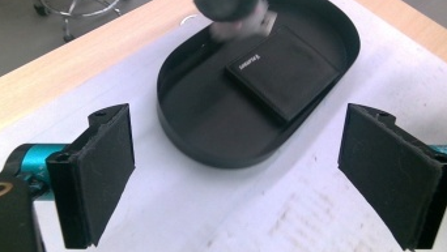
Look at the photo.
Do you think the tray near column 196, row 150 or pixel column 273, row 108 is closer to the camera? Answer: the tray near column 196, row 150
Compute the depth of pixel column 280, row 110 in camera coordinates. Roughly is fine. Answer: 309mm
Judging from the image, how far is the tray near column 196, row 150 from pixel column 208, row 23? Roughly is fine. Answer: 190mm
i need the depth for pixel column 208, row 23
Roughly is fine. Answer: 364mm
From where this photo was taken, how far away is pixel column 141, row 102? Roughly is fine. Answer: 297mm
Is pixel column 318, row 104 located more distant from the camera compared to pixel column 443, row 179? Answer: yep
